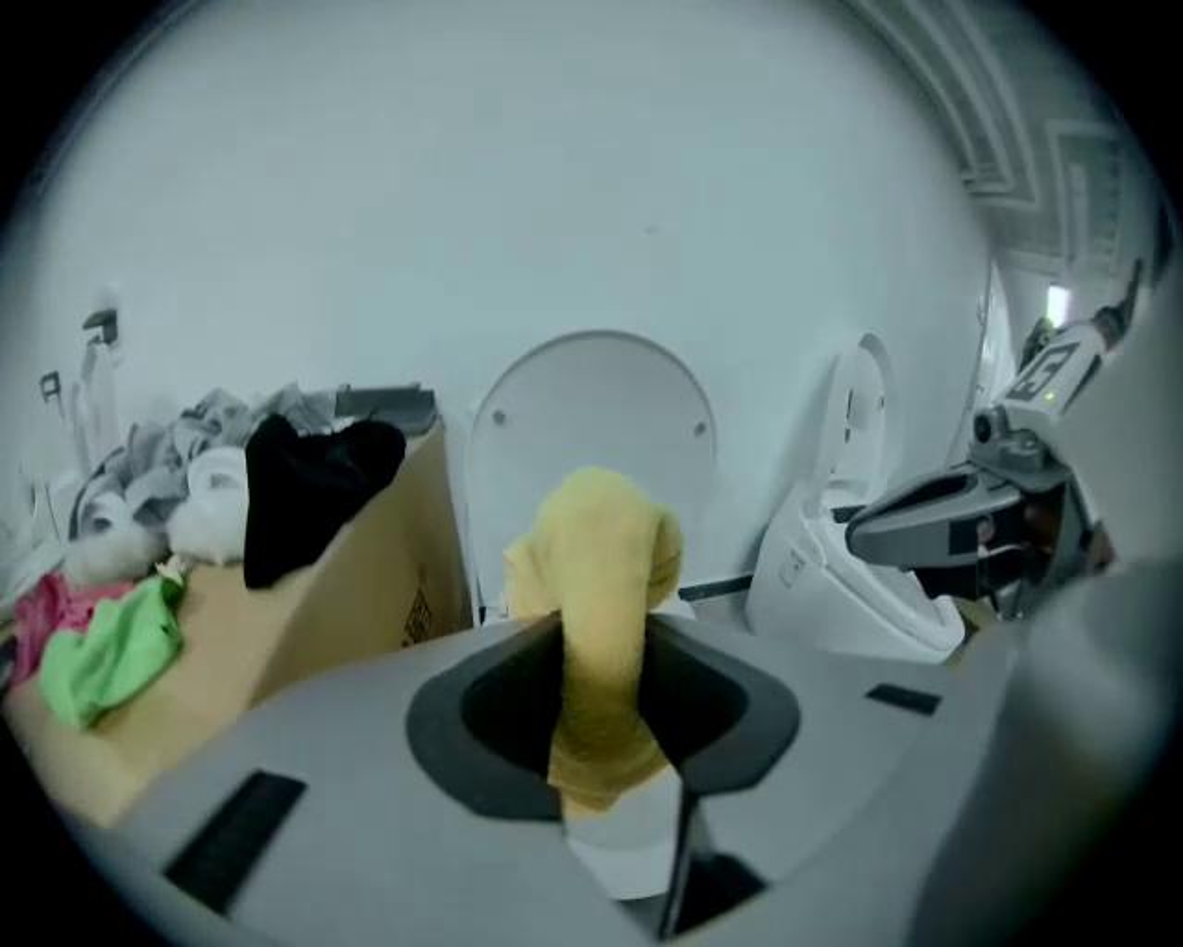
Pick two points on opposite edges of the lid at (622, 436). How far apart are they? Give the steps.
True span ≈ 34.0 cm
Edge pixels: (469, 488), (709, 407)
Span in the image = √((709 − 469)² + (488 − 407)²) = 253 px
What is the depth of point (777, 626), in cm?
70.6
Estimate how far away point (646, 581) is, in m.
0.101
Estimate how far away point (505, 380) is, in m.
0.304
